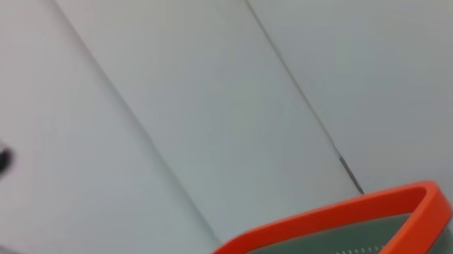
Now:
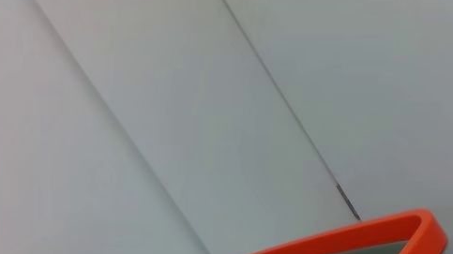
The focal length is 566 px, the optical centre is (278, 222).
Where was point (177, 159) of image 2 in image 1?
[179, 133]
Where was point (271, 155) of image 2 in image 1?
[273, 128]
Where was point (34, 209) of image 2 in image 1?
[35, 184]
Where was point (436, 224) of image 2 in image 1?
[441, 195]
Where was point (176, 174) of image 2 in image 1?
[178, 149]
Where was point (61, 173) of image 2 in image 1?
[62, 148]
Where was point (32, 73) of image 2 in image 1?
[31, 46]
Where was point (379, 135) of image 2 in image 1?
[383, 106]
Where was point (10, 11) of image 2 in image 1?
out of view
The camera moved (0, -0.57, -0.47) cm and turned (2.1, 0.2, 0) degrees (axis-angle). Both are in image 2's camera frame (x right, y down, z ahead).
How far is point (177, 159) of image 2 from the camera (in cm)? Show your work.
Same point in image 1: (179, 133)
Lens distortion: small
Corrected for the turn = (179, 133) rotated by (-2.1, -0.2, 0) degrees = (177, 154)
Shift in y = 154 - 159 = -5 px, too small to triangulate
Estimated depth ~ 82.8 cm
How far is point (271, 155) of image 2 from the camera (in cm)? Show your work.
Same point in image 1: (273, 128)
Lens distortion: small
Corrected for the turn = (273, 128) rotated by (-2.1, -0.2, 0) degrees = (271, 149)
Shift in y = 149 - 155 = -6 px, too small to triangulate
Estimated depth ~ 67.1 cm
